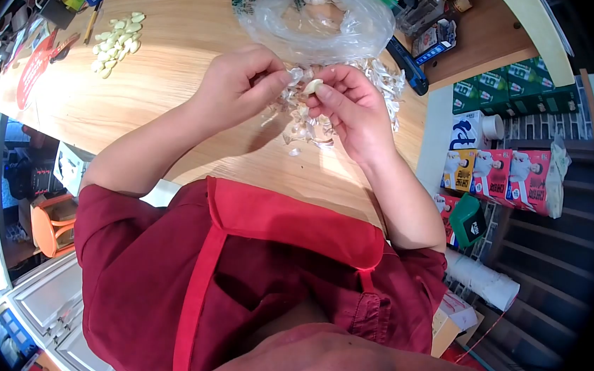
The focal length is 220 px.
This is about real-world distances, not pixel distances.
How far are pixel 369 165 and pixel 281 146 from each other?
122mm

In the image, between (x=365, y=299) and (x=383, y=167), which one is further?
(x=383, y=167)

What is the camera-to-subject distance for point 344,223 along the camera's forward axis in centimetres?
26.6

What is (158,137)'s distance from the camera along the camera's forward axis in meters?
0.194

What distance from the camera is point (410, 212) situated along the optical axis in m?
0.262

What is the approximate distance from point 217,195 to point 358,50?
251 millimetres

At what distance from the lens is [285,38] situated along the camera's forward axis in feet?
0.851

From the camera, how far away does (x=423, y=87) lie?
0.298 meters

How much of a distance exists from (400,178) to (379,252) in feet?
0.303

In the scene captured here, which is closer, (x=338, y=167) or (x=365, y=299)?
(x=365, y=299)

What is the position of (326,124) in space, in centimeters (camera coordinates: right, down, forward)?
(4.2, -8.6, 29.7)

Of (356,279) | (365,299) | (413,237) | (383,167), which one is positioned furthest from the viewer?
(413,237)

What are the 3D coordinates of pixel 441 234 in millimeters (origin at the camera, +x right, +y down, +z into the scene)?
(230, 77, 282)

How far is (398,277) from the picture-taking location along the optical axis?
227 mm

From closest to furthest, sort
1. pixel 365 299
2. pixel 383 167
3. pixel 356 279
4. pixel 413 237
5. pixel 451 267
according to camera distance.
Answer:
pixel 365 299, pixel 356 279, pixel 383 167, pixel 413 237, pixel 451 267

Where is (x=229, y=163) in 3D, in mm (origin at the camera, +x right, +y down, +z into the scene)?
(-92, -31, 286)

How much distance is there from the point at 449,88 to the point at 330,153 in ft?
4.925

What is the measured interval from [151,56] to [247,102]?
0.750 ft

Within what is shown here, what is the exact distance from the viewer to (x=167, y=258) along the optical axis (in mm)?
160

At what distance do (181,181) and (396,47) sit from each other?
16.08 inches

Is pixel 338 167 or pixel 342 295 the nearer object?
pixel 342 295

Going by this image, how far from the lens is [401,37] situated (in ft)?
0.988

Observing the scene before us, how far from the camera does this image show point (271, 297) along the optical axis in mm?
129
